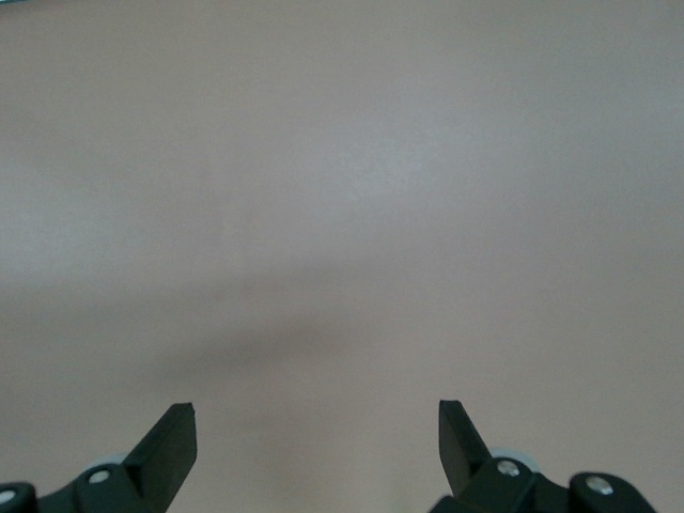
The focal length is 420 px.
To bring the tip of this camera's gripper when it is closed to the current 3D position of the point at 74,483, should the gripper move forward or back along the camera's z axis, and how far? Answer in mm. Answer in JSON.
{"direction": "back", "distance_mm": 62}

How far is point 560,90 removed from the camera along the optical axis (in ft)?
1.956

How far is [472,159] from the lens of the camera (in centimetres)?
60.6

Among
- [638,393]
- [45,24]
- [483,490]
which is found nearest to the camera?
[483,490]

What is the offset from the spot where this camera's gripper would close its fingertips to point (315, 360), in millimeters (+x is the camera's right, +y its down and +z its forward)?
(-34, 98, 473)

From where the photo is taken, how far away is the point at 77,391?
637 mm

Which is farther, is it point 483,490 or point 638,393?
point 638,393

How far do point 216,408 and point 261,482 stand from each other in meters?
0.142

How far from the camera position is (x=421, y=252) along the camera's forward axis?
24.43 inches

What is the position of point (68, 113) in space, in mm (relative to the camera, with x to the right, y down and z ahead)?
(-400, -209, 594)

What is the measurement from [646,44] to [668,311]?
39.9 centimetres

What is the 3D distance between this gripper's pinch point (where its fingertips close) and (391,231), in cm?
47.1

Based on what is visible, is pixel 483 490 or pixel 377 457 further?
pixel 377 457

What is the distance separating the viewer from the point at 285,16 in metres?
0.581

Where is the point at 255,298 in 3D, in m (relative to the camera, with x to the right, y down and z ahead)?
(-0.134, 0.061, 0.626)

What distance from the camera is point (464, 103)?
59.7 cm

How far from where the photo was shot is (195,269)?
0.620 meters

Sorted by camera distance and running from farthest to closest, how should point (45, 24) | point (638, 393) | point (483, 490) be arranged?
point (638, 393)
point (45, 24)
point (483, 490)

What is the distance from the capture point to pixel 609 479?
0.310ft

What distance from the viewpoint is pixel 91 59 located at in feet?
1.922

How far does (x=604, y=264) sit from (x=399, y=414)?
0.390m

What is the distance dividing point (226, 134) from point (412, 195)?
0.286 metres

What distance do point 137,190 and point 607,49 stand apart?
714 mm

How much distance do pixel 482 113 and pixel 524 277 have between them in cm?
25.1

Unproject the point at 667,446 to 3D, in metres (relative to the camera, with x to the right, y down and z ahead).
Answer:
(0.518, 0.302, 0.658)

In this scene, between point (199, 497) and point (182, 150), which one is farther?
point (199, 497)

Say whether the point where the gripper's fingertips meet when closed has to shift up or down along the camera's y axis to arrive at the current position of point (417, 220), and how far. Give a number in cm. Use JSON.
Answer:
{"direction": "up", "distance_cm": 11.5}
